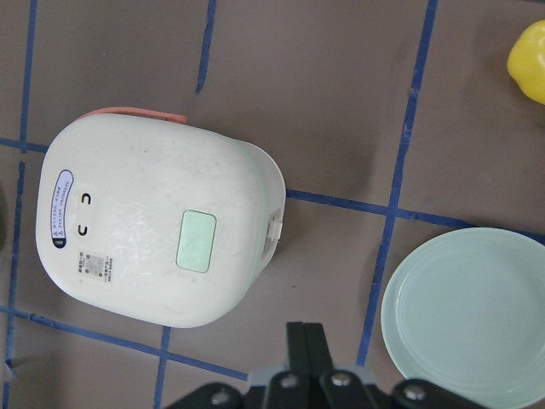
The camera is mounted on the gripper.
the button at 196,241 range from camera - 11.7in.
Euclidean distance the spot at pixel 274,199 to the button at 196,241 - 4.0in.
the spot at pixel 504,87 to the spot at pixel 349,141 straight line - 6.6in.
far object the spot at pixel 386,126 vs the spot at pixel 274,199 - The spot at pixel 386,126.
direct distance the spot at pixel 386,126–the spot at pixel 83,37 - 15.5in.
the spot at pixel 38,220 vs the spot at pixel 504,87 farther - The spot at pixel 504,87.
